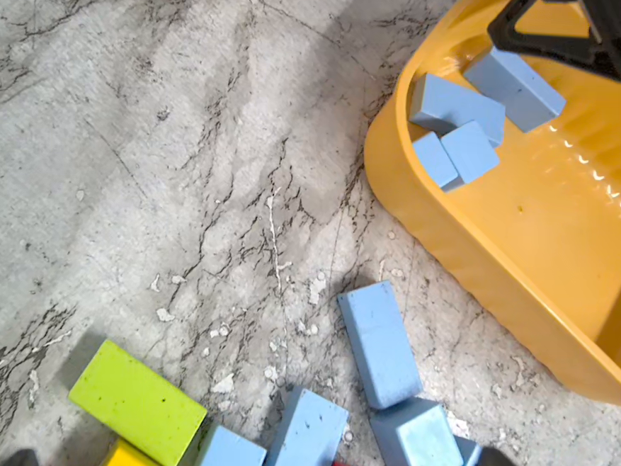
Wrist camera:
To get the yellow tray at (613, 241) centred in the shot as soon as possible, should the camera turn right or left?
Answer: Right
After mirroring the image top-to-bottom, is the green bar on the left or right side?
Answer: Left
